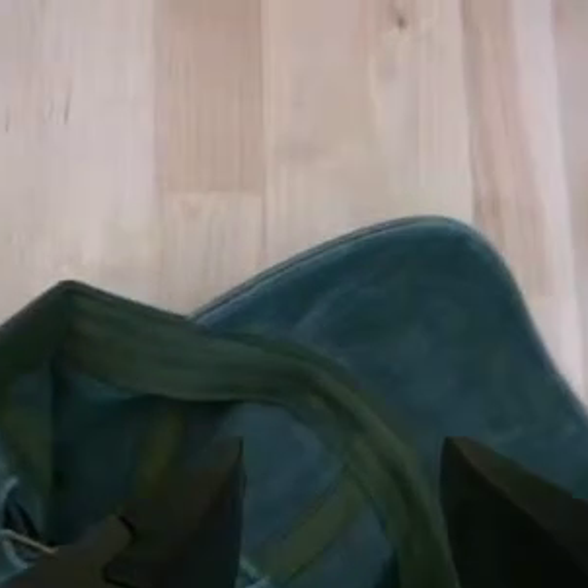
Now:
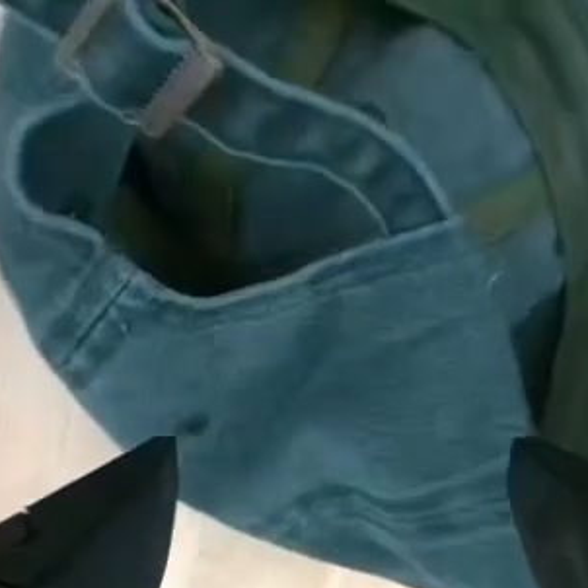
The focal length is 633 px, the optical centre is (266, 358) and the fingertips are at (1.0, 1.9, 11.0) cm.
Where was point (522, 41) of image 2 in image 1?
[314, 398]
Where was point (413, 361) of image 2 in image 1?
out of view
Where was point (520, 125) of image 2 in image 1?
[330, 448]
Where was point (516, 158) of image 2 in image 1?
[331, 475]
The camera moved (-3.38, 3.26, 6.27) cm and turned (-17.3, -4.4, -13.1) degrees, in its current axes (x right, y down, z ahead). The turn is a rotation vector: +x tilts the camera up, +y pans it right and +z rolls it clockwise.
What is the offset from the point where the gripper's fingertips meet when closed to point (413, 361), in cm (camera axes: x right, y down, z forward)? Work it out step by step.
Same point in image 1: out of view, so can't triangulate
Depth by eye: about 15.2 cm
Right of the camera = (x - centre x) * depth / focal length = (413 - 266) * 15.2 / 633 = 3.5 cm
Down from the camera = (y - centre y) * depth / focal length = (361 - 358) * 15.2 / 633 = 0.1 cm
From the fingertips = (right, down, depth) - fingertips = (3.5, 0.1, 15.2) - (1.0, 1.9, 11.0) = (2.5, -1.8, 4.2) cm
Would closing now pinch that exact spot? no
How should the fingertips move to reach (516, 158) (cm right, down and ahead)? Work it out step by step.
Same point in image 1: (331, 475)
Lens distortion: small
With the camera's turn undone = (331, 475) rotated by (17.3, 4.4, 13.1) degrees = (373, 301)
Parallax in x = 373 - 516 = -143 px
Pixels from centre = 373 - 266 = 107 px
Depth = (focal length * move right - pixels from centre * move ahead) / parallax = (633 * (-3.38) - 107 * 6.27) / (-143) = (-2139.54 - 670.89) / (-143) = -2810.43 / (-143) = 19.7 cm
Right of the camera = (x - centre x) * depth / focal length = (516 - 266) * 19.7 / 633 = 7.8 cm
Down from the camera = (y - centre y) * depth / focal length = (158 - 358) * 19.7 / 633 = -6.2 cm
From the fingertips = (right, down, depth) - fingertips = (7.8, -6.2, 19.7) - (1.0, 1.9, 11.0) = (6.8, -8.1, 8.7) cm
Would closing now pinch that exact spot? no
